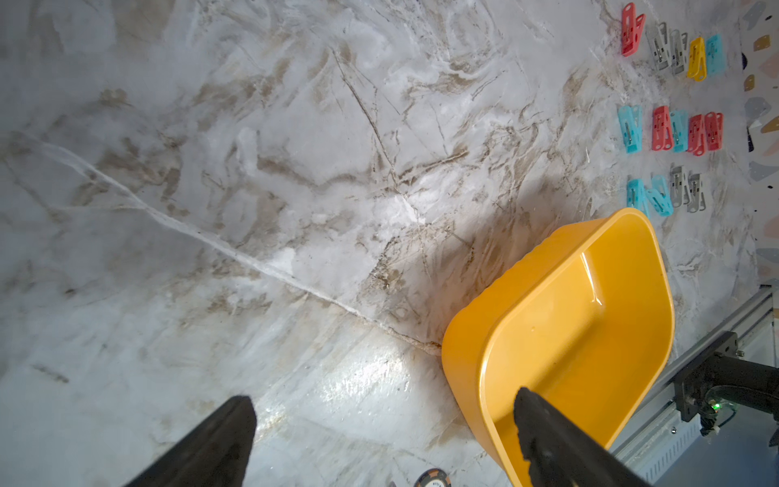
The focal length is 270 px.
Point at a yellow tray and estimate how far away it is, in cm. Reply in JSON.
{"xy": [566, 330], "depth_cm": 31.1}
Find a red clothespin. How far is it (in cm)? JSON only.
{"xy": [661, 120], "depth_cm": 37.6}
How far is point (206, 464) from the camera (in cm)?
7.1
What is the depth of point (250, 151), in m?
0.183
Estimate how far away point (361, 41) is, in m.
0.213
